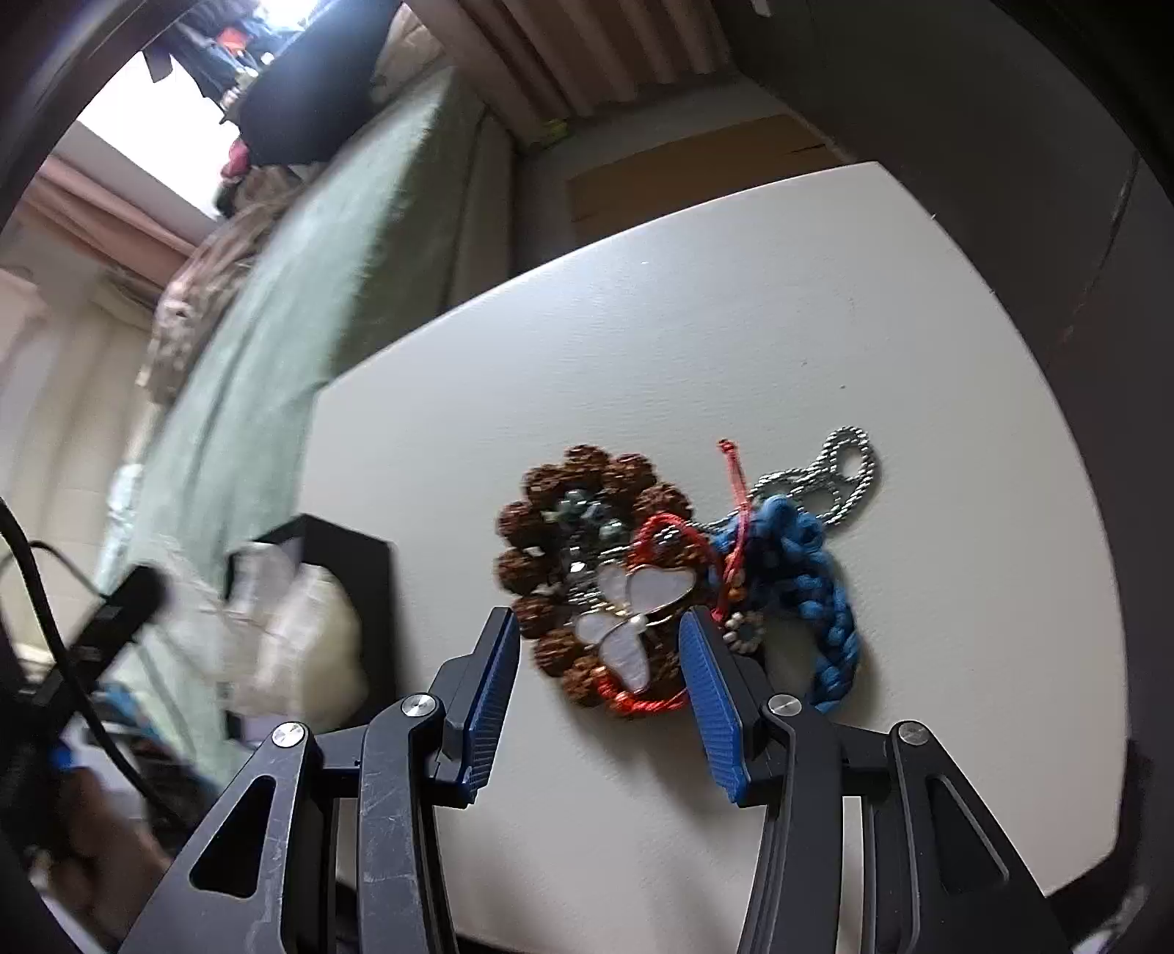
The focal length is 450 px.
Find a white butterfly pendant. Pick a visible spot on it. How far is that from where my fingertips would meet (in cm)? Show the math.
Where the fingertips would meet: at (597, 630), depth ≈ 12.9 cm
White butterfly pendant: at (633, 594), depth ≈ 13.3 cm
Forward = object depth - fingertip depth = 13.3 - 12.9 = 0.4 cm
Right of the fingertips ≈ 1.1 cm
Down from the fingertips ≈ -1.0 cm
Distance = √(forward² + right² + down²) = √(0.4² + 1.1² + (-1.0)²) = 1.5 cm
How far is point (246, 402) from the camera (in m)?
0.434
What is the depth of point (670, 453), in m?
0.176
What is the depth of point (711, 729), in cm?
8.0
